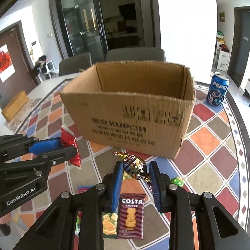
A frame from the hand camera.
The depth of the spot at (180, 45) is 92.4 centimeters.
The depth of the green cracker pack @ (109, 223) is 14.7 centimeters.
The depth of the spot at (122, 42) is 271.4 centimeters.
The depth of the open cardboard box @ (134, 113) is 16.3 centimeters.
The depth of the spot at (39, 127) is 39.1 centimeters.
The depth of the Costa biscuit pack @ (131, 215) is 15.8 centimeters.
